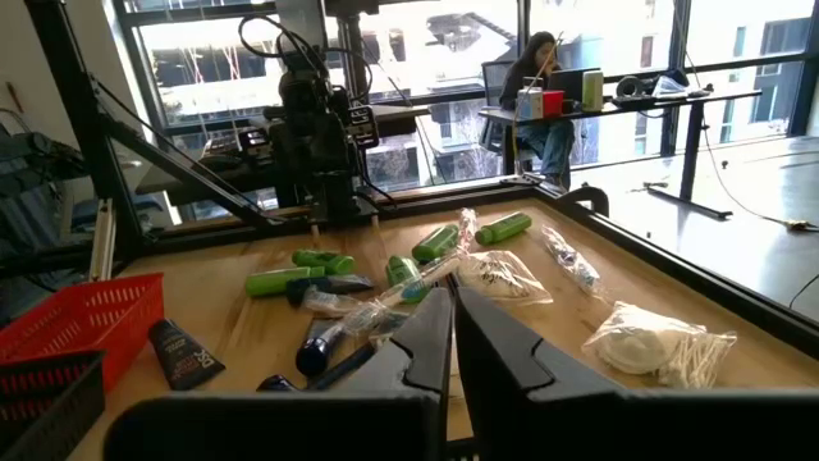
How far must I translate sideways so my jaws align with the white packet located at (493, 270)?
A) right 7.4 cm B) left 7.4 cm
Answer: A
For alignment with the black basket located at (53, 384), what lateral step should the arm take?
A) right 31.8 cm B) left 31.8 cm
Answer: B
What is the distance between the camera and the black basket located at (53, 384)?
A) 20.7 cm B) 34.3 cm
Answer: B
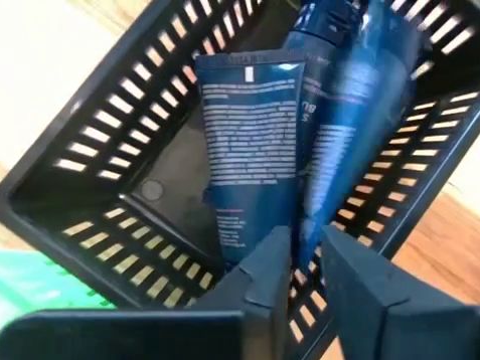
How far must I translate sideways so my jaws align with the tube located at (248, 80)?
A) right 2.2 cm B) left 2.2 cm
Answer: B
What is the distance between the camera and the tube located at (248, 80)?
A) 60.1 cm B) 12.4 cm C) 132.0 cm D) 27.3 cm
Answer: B
